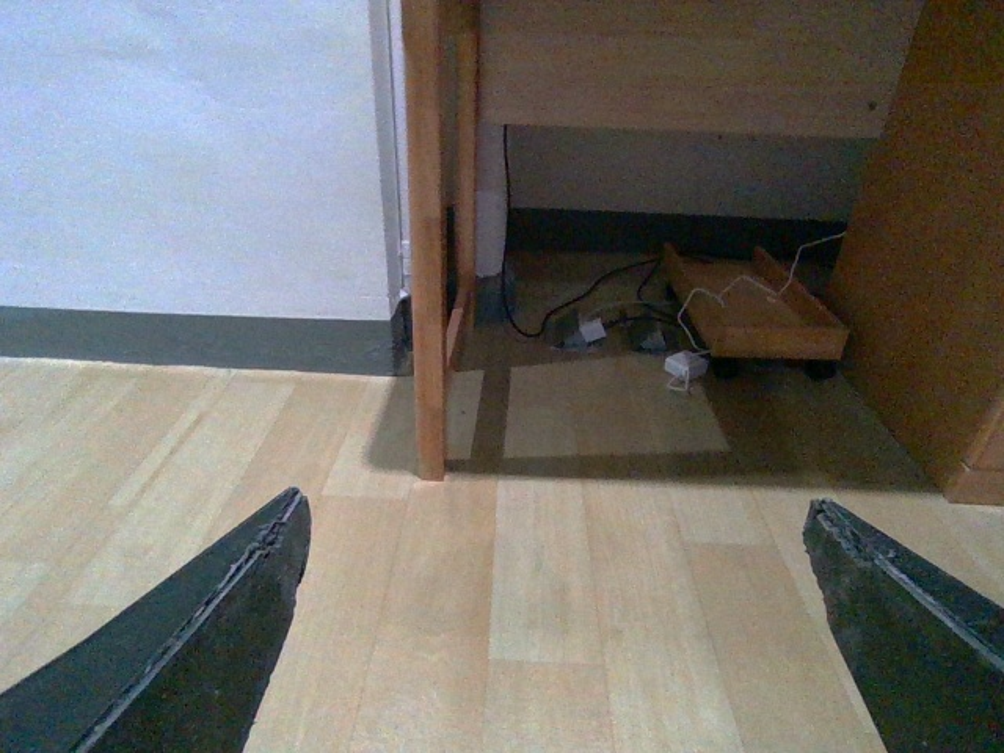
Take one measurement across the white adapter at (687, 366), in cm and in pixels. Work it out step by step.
Actual size ≈ 8.0 cm
Edge pixels: (664, 366), (708, 366)
Size in the image = 708 − 664 = 44 px
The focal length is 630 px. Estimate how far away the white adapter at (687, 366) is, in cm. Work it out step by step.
Distance from the camera = focal length × actual size ÷ size in the image = 630 × 8.0 ÷ 44 = 114.5 cm
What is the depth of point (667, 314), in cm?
130.1
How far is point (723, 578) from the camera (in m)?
0.738
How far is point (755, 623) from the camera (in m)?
0.681
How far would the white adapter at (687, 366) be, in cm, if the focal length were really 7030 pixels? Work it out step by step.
Distance from the camera = focal length × actual size ÷ size in the image = 7030 × 8.0 ÷ 44 = 1278.2 cm
